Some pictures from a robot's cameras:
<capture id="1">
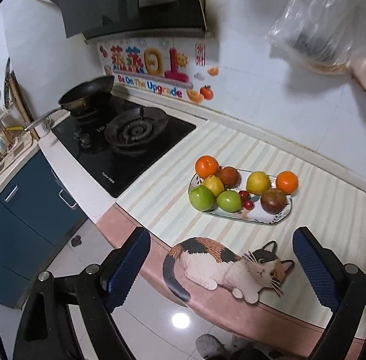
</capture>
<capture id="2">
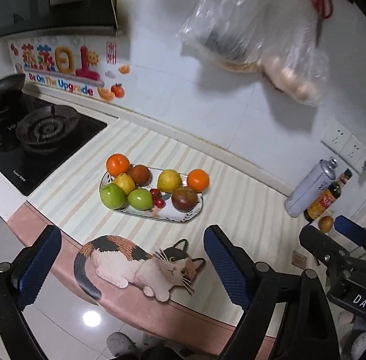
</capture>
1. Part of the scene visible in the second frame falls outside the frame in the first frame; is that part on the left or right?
right
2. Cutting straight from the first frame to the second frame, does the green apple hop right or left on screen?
left
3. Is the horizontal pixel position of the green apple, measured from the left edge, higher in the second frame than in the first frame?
no
